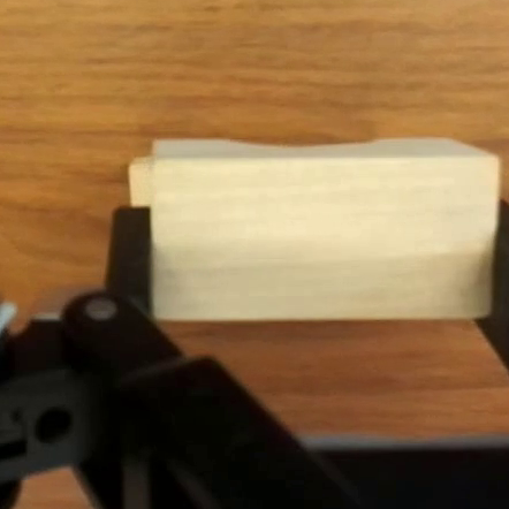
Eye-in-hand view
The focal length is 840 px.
> 1 centimeter wide hole, the wooden block pass or not
Reply YES or NO.
NO
> Give me a length estimate for the wooden block.
roughly 6.2 centimeters
